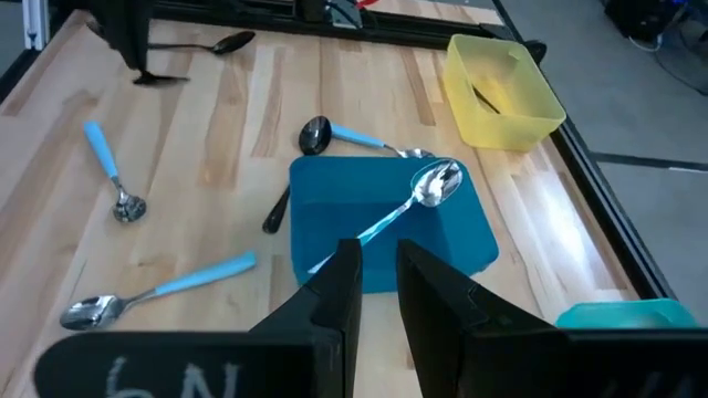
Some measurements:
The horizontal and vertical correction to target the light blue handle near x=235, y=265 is 120 millimeters to the left and 121 millimeters down.
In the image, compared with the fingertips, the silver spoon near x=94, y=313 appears lower.
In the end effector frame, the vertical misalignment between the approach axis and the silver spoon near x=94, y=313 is 134 millimeters down.
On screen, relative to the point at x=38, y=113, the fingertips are lower.
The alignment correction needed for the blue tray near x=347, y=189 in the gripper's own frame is 15 millimeters to the left and 74 millimeters down.
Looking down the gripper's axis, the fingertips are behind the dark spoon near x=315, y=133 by 341 millimeters.
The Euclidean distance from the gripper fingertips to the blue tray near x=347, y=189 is 287 millimeters.
